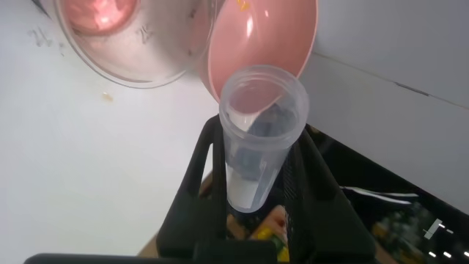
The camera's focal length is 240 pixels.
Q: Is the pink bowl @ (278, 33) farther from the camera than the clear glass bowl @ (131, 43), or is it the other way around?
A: pink bowl
